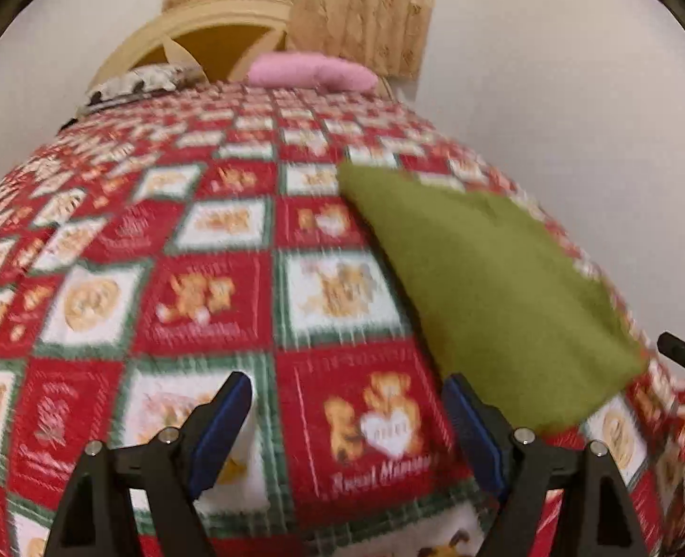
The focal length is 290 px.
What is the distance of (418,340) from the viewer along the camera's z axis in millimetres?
168

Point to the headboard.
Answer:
(187, 39)

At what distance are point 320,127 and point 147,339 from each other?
51.1 centimetres

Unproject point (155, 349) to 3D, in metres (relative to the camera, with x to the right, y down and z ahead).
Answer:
(-0.101, 0.036, 0.129)

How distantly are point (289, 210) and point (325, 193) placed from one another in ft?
0.182

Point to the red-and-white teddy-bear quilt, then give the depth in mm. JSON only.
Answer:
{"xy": [240, 303], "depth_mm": 167}

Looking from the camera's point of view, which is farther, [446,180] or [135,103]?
[135,103]

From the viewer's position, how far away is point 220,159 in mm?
329

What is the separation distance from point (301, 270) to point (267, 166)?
0.199 meters

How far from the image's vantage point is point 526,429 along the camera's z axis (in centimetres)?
6.8

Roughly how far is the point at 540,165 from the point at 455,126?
0.693m

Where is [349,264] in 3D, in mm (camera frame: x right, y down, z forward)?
(5, -11, 214)

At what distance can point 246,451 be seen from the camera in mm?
101

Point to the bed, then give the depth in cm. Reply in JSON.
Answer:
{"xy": [221, 280], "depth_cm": 17.9}

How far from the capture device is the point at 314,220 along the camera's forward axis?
252mm

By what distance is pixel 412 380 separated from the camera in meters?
0.144

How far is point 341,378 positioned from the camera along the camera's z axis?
14.0 cm

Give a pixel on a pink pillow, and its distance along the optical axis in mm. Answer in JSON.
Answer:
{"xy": [313, 70], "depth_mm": 879}

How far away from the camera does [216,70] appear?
1104mm

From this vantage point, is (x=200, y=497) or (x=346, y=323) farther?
(x=346, y=323)

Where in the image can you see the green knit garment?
(489, 299)

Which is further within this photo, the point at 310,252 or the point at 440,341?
the point at 310,252
